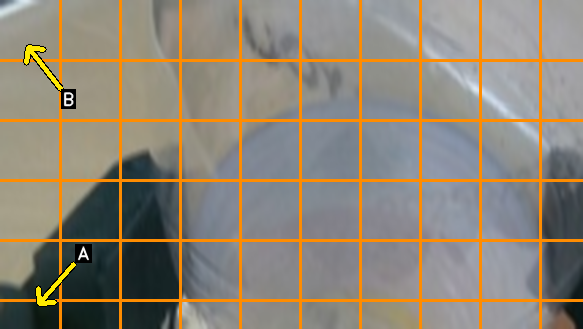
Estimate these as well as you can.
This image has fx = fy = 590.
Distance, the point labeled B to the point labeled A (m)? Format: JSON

{"answer_m": 0.11}

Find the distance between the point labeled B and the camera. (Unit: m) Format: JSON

{"answer_m": 0.16}

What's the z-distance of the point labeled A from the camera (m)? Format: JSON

{"answer_m": 0.07}

